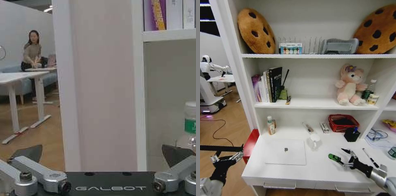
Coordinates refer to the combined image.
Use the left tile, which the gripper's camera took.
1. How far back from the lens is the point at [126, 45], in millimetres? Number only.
712
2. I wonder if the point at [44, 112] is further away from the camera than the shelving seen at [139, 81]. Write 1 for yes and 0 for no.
1
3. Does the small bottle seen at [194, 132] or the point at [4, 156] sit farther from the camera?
point at [4, 156]
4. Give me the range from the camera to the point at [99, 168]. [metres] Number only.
0.817
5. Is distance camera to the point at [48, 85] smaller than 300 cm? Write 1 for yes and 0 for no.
0
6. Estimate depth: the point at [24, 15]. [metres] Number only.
6.011
